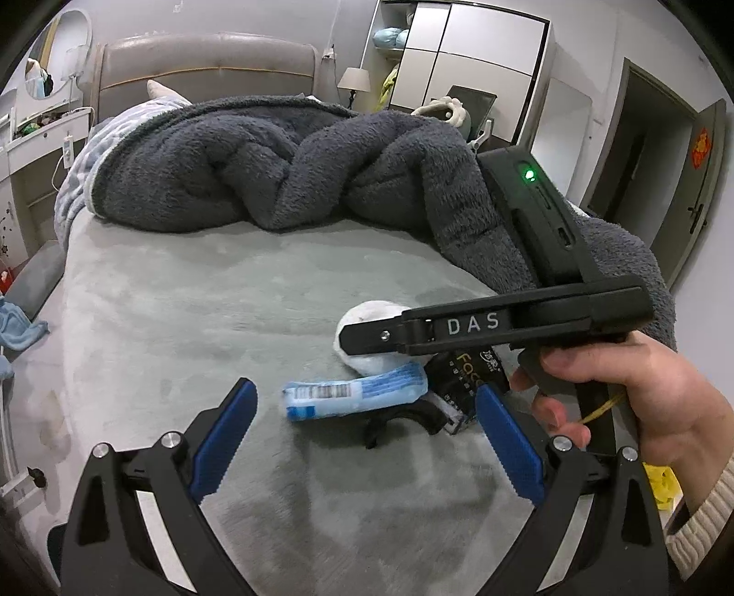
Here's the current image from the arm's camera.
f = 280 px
depth to point (511, 272) - 29 centimetres
deeper object, point (297, 225) vs point (572, 266) - point (297, 225)
depth at point (345, 389) - 12 centimetres
point (485, 333) or point (519, 98) farther away - point (519, 98)
point (528, 144) depth from viewpoint - 161 centimetres
